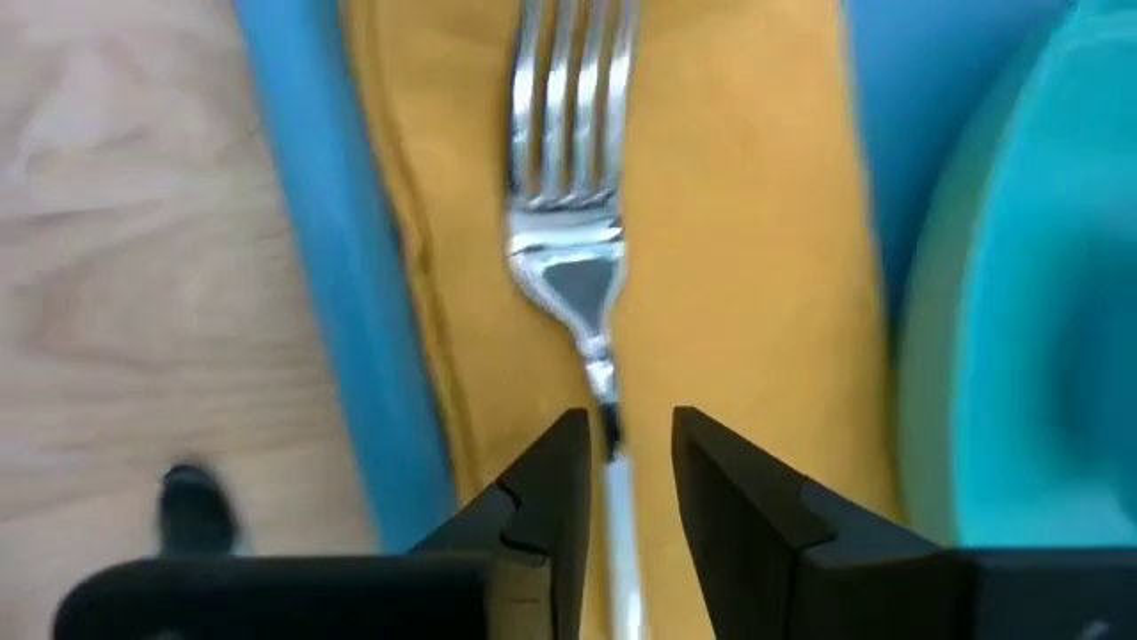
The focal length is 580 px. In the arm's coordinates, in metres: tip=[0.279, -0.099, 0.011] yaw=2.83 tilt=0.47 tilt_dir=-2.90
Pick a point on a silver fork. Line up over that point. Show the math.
Silver fork: pixel (565, 228)
Going straight down, the gripper lands at: (599, 412)
Offset right in the picture: about -0.007 m
Offset up in the picture: about 0.038 m
Picture right, in the arm's axes = (cos(yaw), sin(yaw)) = (cos(2.83), sin(2.83)) = (-0.952, 0.307)
Picture up, in the arm's axes = (-sin(yaw), cos(yaw)) = (-0.307, -0.952)
Move = offset right * picture right + offset up * picture up = -0.007 * (-0.952, 0.307) + 0.038 * (-0.307, -0.952) = (-0.005, -0.038) m
Target = tip + move = (0.279, -0.099) + (-0.005, -0.038) = (0.274, -0.137) m
Length of the move = sqrt((-0.005)^2 + (-0.038)^2) = 0.038 m
Lined up before the move (within 0.02 m)? 0.038 >= 0.02, so no
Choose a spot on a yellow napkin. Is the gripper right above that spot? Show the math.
Yellow napkin: pixel (748, 310)
Going straight down, the gripper lands at: (599, 412)
Offset right in the picture: about 0.041 m
Offset up in the picture: about 0.020 m
Picture right, in the arm's axes = (cos(yaw), sin(yaw)) = (cos(2.83), sin(2.83)) = (-0.952, 0.307)
Picture up, in the arm's axes = (-sin(yaw), cos(yaw)) = (-0.307, -0.952)
Move = offset right * picture right + offset up * picture up = 0.041 * (-0.952, 0.307) + 0.020 * (-0.307, -0.952) = (-0.045, -0.006) m
Target = tip + move = (0.279, -0.099) + (-0.045, -0.006) = (0.234, -0.105) m
Length of the move = sqrt((-0.045)^2 + (-0.006)^2) = 0.045 m
Lined up (within 0.02 m)? 0.045 >= 0.02, so no
